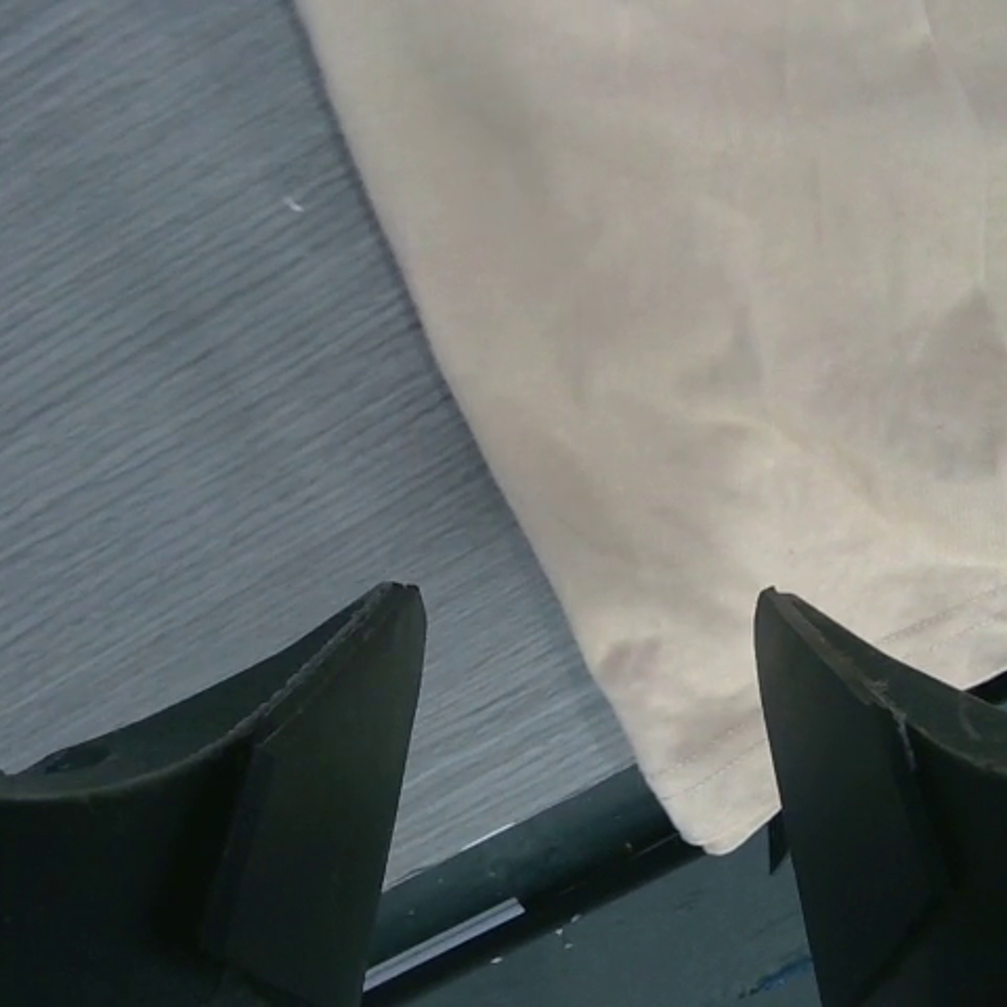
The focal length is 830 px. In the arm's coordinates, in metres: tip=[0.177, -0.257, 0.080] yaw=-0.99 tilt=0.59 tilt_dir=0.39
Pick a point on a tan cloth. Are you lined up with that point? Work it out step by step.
Tan cloth: pixel (821, 298)
Going straight down, the gripper lands at: (557, 504)
Error right in the picture ≈ 0.065 m
Error up in the picture ≈ 0.052 m
Picture right, in the arm's axes = (cos(yaw), sin(yaw)) = (cos(-0.99), sin(-0.99)) = (0.549, -0.836)
Picture up, in the arm's axes = (-sin(yaw), cos(yaw)) = (0.836, 0.549)
Move = error right × picture right + error up × picture up = 0.065 × (0.549, -0.836) + 0.052 × (0.836, 0.549) = (0.079, -0.026) m
Target = tip + move = (0.177, -0.257) + (0.079, -0.026) = (0.256, -0.283) m
Length of the move = √(0.079² + (-0.026)²) = 0.083 m
Lined up (within 0.02 m)? 0.083 ≥ 0.02, so no
